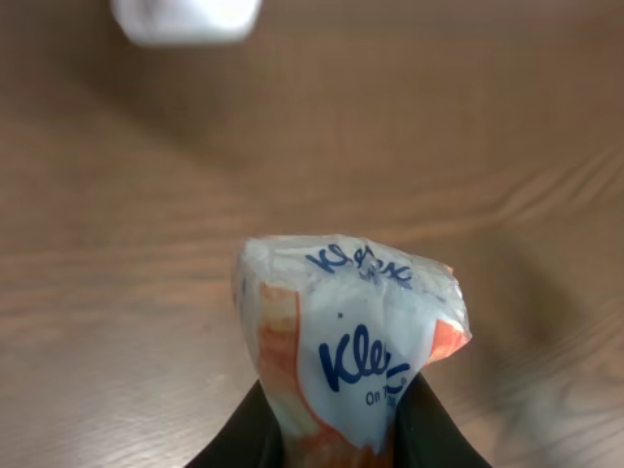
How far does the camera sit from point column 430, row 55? 15.6 in
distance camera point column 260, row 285 2.8 in
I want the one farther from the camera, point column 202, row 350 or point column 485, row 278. point column 485, row 278
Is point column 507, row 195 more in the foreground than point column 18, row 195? nope
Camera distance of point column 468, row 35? 16.5 in
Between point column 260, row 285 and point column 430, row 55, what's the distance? 15.4 in
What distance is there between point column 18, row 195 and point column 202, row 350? 5.8 in
